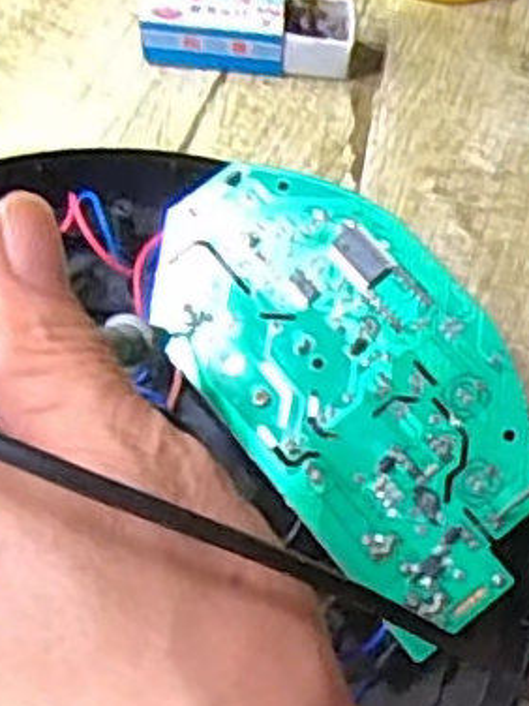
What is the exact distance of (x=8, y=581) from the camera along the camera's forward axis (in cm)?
14.2

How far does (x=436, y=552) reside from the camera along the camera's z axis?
268mm

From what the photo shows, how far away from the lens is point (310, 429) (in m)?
0.29

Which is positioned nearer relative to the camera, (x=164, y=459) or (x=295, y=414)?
(x=164, y=459)

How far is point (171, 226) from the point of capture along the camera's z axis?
0.32 meters

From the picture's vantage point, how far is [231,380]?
0.974ft

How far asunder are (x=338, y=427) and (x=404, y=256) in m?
0.05

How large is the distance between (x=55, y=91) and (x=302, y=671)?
286 mm

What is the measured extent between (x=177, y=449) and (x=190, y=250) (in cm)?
14.9

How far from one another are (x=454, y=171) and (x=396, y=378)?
0.360 feet

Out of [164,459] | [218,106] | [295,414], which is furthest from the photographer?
[218,106]

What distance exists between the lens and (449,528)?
270mm

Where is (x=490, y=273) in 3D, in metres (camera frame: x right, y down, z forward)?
(0.075, -0.026, 0.350)

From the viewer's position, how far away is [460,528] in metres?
0.27

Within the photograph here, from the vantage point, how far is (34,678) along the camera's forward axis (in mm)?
137

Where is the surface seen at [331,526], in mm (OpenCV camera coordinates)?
(18, 46, 277)

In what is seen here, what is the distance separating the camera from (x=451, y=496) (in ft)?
0.89

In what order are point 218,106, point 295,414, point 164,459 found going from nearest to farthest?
point 164,459
point 295,414
point 218,106

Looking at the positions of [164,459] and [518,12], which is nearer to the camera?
[164,459]

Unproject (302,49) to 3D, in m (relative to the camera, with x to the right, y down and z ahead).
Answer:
(0.014, -0.104, 0.376)

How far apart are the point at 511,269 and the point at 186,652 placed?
0.24 metres

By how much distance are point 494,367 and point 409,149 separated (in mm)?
117
